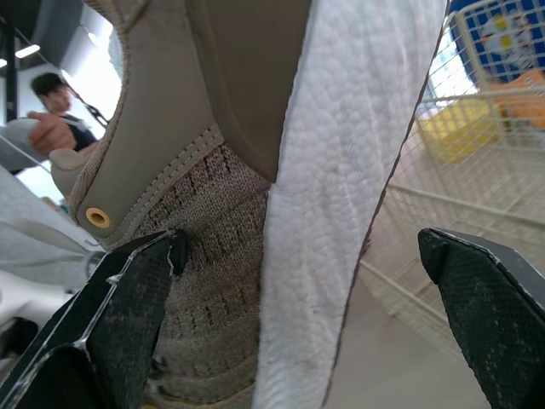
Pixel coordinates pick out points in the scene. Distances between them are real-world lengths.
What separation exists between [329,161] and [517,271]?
0.154ft

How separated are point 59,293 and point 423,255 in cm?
35.9

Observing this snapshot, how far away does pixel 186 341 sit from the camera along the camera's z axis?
4.61 inches

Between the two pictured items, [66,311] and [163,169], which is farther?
[163,169]

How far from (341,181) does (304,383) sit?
2.67 inches

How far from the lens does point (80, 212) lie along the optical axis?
111mm

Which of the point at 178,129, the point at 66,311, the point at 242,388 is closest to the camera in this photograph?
the point at 66,311

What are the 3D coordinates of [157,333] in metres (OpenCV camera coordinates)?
(-0.029, 0.033, 0.085)

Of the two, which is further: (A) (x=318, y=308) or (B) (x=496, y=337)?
(A) (x=318, y=308)

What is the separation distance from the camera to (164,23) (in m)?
0.08

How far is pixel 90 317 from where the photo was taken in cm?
6.2

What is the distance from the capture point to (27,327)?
0.924ft

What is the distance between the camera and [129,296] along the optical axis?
2.84 inches

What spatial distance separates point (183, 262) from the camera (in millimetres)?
102

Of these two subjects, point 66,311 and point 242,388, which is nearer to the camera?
point 66,311

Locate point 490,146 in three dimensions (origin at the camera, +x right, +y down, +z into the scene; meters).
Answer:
(0.328, -0.088, 0.495)

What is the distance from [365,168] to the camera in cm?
9.1

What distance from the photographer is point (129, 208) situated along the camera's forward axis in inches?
4.13

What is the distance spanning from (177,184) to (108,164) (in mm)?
23

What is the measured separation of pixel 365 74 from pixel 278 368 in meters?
0.09

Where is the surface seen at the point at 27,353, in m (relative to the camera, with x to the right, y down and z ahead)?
(-0.043, 0.026, 0.058)

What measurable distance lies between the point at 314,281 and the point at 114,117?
0.07 meters

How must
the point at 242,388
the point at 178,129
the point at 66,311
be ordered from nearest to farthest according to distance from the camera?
the point at 66,311 < the point at 178,129 < the point at 242,388
